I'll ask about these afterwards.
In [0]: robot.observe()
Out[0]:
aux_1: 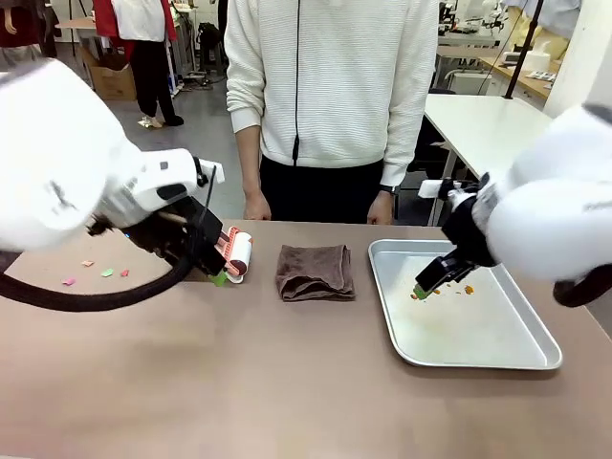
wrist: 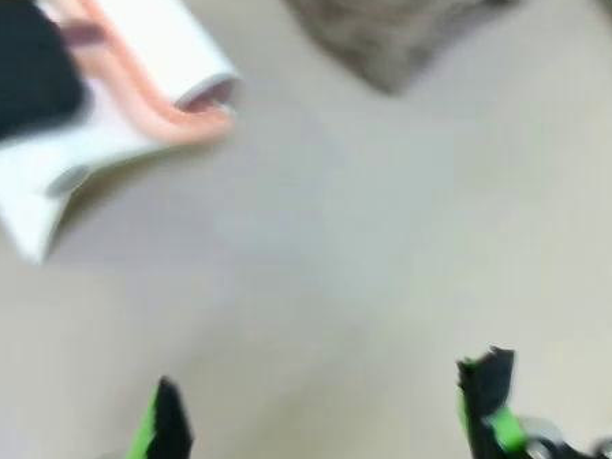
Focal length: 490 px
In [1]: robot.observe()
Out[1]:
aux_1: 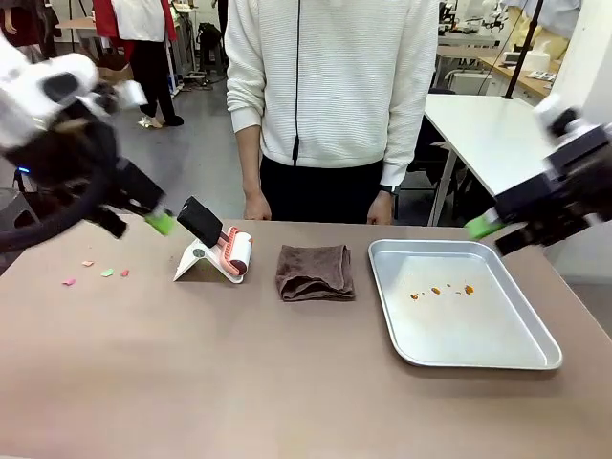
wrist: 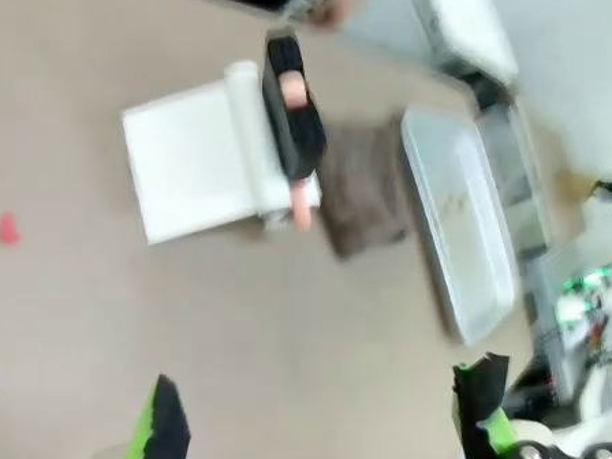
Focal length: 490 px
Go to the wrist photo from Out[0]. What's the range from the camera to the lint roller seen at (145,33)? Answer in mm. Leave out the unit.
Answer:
236
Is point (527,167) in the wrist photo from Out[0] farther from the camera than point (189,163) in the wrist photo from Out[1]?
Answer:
No
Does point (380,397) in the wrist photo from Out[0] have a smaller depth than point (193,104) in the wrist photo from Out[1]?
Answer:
Yes
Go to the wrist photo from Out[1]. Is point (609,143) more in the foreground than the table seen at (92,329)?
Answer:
No
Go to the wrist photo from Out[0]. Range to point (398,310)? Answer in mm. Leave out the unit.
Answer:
299
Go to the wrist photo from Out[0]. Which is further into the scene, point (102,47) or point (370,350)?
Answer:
point (370,350)
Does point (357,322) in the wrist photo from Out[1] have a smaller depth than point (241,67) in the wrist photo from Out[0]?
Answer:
No
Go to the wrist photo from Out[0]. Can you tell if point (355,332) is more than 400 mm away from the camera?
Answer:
No
